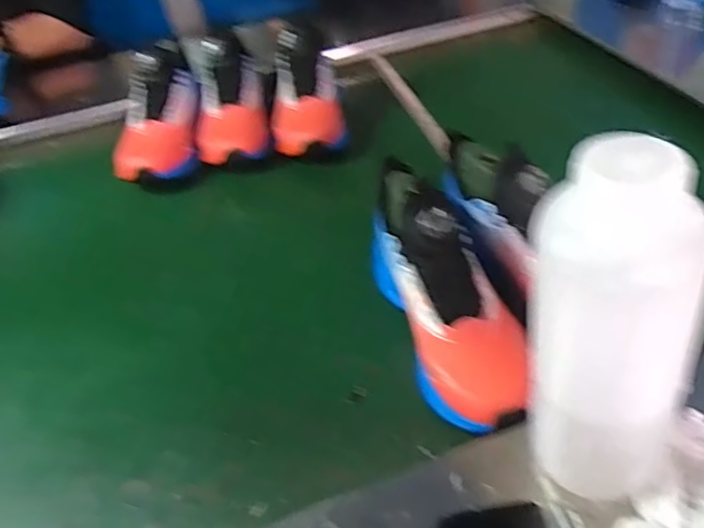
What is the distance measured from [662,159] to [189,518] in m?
0.433

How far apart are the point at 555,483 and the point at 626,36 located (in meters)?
1.013

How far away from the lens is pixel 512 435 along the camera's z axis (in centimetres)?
46.0

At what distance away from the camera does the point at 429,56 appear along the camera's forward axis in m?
1.102

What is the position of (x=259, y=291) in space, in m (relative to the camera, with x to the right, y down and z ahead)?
(-0.111, 0.032, 0.803)

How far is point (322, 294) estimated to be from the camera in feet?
2.816

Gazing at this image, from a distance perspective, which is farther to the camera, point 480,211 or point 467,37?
point 467,37

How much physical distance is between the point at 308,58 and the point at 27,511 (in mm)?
622

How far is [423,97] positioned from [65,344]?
644 mm

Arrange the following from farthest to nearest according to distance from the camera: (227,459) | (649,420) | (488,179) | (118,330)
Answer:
(118,330), (488,179), (227,459), (649,420)

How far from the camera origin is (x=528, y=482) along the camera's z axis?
1.429 ft

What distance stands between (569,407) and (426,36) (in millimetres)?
920

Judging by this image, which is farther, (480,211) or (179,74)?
(179,74)

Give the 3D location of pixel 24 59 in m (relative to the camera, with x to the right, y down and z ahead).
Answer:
(-0.520, -0.336, 1.041)

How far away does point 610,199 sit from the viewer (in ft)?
0.920

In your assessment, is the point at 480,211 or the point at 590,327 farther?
the point at 480,211

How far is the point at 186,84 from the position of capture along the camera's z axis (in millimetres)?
907

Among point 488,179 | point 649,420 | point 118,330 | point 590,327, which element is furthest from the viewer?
point 118,330

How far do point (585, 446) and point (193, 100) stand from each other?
734mm

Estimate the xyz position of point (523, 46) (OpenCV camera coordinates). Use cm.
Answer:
(30.5, -38.3, 102.4)

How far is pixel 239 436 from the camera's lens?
0.559 metres

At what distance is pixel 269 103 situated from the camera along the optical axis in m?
0.907

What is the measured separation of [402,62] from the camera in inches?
43.50
